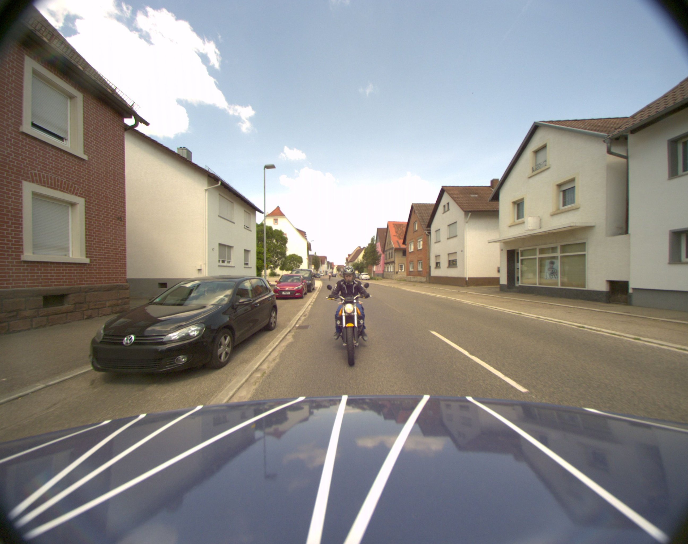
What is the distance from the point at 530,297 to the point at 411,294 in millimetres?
6583

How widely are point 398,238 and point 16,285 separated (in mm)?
45034

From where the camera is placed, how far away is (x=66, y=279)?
652 centimetres

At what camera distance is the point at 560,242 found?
1118cm

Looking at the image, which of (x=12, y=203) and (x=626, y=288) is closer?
(x=12, y=203)

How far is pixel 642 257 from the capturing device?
8141mm

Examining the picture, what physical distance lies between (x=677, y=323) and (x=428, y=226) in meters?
22.3

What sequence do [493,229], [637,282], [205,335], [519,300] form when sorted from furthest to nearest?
1. [493,229]
2. [519,300]
3. [637,282]
4. [205,335]

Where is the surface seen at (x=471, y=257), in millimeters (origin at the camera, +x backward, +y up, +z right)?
(-19952, 1385, 10449)

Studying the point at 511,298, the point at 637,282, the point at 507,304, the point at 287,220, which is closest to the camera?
the point at 637,282

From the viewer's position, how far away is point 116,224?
315 inches

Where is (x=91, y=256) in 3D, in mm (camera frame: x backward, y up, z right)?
(-7172, 540, -7538)

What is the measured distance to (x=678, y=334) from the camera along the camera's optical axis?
5720 mm

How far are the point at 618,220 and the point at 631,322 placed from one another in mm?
4694

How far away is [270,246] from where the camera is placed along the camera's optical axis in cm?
2310

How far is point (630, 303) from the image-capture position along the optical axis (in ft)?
28.0

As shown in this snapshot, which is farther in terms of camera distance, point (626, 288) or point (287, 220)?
point (287, 220)

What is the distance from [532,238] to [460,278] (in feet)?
28.5

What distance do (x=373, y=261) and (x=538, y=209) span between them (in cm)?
3641

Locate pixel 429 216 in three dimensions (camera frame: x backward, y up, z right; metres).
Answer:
(-30.61, 7.40, 10.71)

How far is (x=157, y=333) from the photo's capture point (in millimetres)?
3466

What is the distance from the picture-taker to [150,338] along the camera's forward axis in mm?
3313

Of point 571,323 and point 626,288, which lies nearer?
point 571,323
